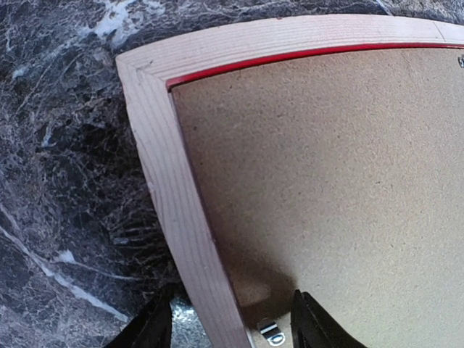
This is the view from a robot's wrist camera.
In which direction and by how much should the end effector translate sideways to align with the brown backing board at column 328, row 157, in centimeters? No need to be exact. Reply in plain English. The lateral shift required before the jaws line up with the brown backing board at column 328, row 157 is 4 centimeters to the right.
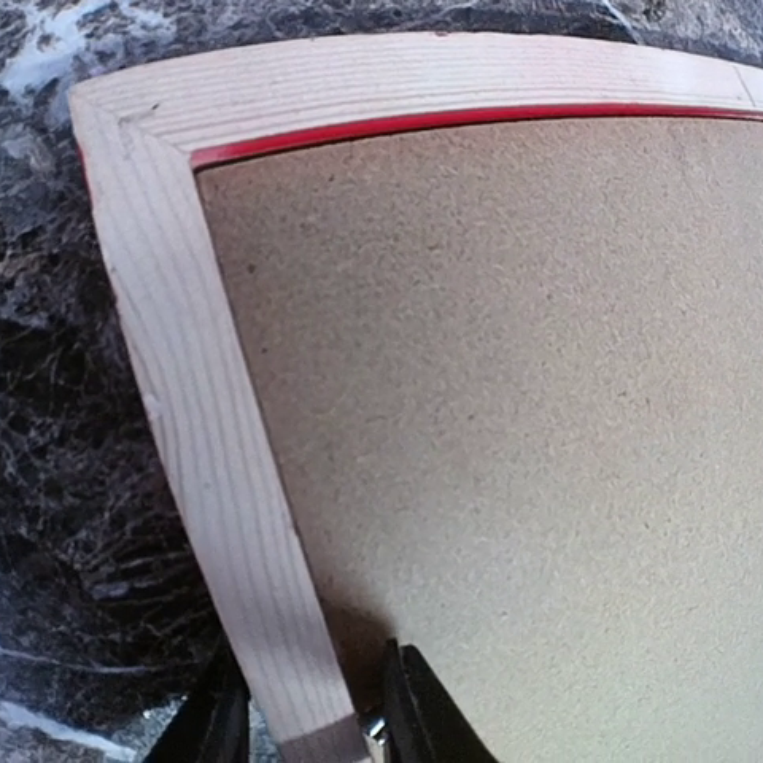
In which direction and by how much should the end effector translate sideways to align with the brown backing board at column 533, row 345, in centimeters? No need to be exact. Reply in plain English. The lateral shift required before the jaws line up with the brown backing board at column 533, row 345 is 4 centimeters to the right.
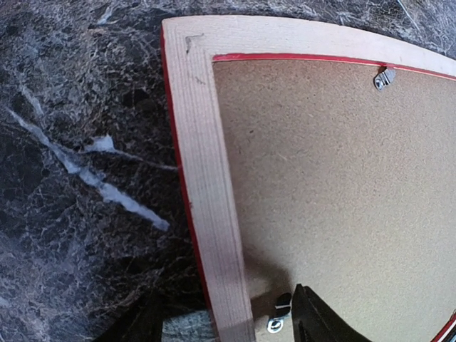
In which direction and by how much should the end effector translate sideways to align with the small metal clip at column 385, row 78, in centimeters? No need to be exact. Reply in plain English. The lateral shift required before the jaws line up with the small metal clip at column 385, row 78 is 9 centimeters to the right.
